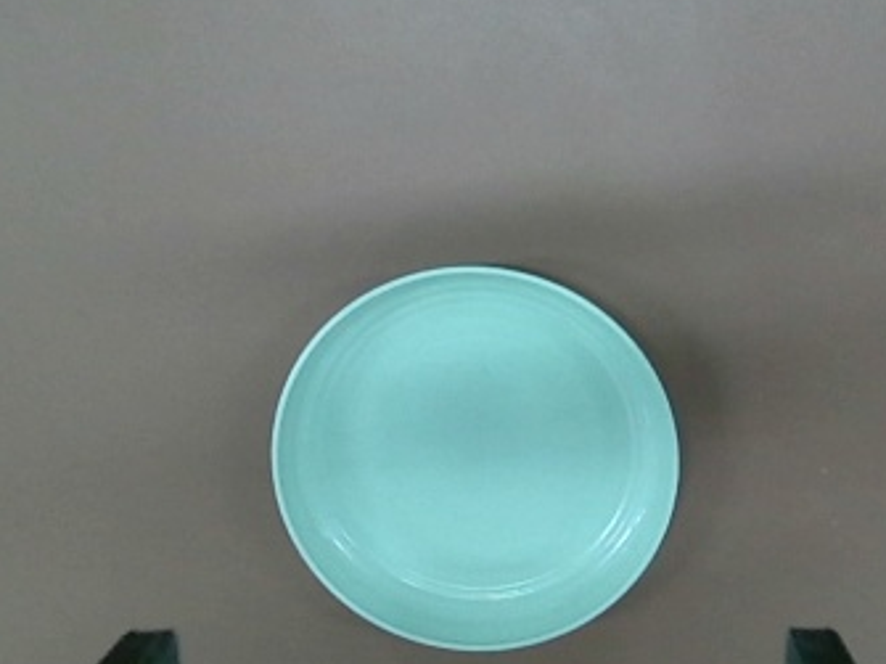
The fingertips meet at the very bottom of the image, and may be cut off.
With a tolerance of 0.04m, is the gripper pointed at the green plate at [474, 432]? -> no
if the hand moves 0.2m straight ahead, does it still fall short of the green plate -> yes
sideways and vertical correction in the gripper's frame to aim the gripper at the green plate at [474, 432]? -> left by 0.028m; down by 0.053m
